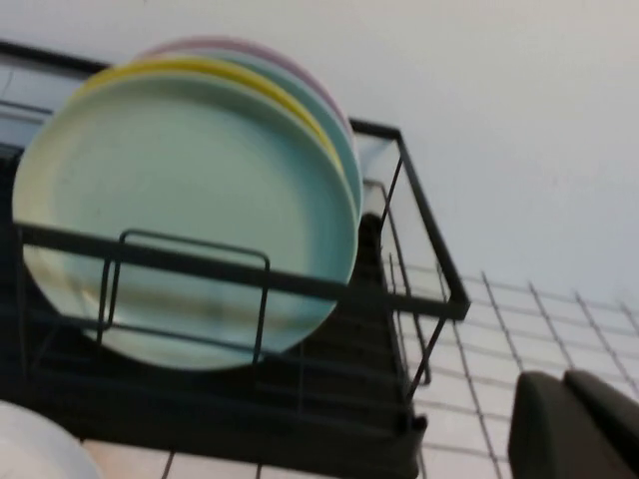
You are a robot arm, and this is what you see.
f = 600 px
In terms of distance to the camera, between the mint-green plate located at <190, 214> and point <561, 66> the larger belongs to point <561, 66>.
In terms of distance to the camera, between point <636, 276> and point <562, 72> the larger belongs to point <636, 276>.
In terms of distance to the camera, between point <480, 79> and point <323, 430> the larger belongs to point <480, 79>.
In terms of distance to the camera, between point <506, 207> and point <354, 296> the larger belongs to point <506, 207>.
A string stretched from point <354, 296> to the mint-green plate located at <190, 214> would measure 4.3 in.
